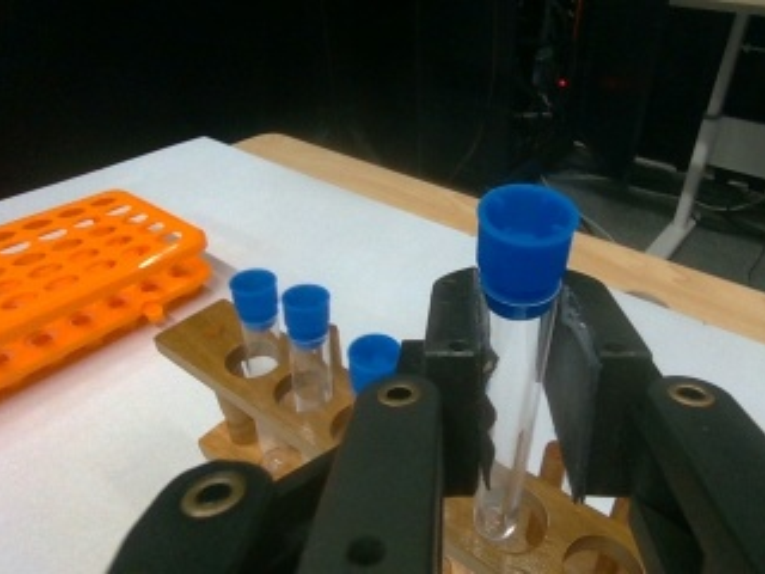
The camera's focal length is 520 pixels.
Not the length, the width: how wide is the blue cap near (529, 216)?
Approximately 0.5 inches.
